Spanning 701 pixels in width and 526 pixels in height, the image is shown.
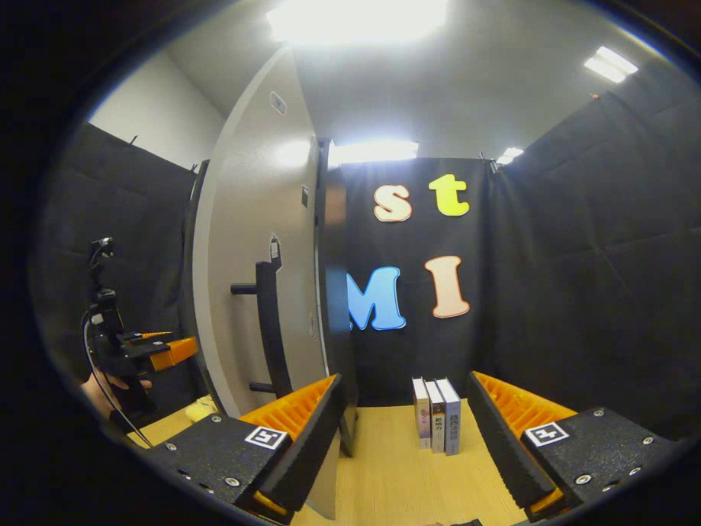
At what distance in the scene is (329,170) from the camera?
1.755ft

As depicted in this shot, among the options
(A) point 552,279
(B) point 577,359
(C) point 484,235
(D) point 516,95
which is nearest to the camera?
(B) point 577,359

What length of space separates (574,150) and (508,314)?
0.826 metres

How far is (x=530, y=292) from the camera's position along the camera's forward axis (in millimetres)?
736

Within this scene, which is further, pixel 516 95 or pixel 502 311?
pixel 516 95

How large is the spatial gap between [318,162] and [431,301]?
0.774 metres

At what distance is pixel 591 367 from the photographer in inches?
15.52

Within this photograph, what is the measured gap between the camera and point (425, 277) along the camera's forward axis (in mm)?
1025

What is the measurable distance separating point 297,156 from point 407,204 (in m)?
0.879

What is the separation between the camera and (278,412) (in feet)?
0.302

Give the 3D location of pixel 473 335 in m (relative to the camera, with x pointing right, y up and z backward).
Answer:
(0.513, -0.358, -0.903)

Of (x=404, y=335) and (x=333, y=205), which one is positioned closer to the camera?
(x=333, y=205)

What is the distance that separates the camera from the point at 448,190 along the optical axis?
45.49 inches

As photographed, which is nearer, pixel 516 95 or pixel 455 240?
pixel 455 240

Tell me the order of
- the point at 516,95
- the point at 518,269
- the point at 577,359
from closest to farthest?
the point at 577,359, the point at 518,269, the point at 516,95

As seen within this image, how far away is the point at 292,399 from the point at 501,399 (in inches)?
4.31

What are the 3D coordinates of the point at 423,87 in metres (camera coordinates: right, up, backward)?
(0.529, 1.809, -1.581)

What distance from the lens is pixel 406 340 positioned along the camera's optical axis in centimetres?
95.9

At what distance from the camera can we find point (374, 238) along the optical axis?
3.679 feet

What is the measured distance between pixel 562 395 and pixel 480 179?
1268 mm

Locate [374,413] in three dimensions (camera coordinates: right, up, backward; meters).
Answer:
(0.057, -0.645, -0.761)

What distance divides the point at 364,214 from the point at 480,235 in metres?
0.578

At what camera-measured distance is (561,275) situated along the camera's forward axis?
60.4 cm
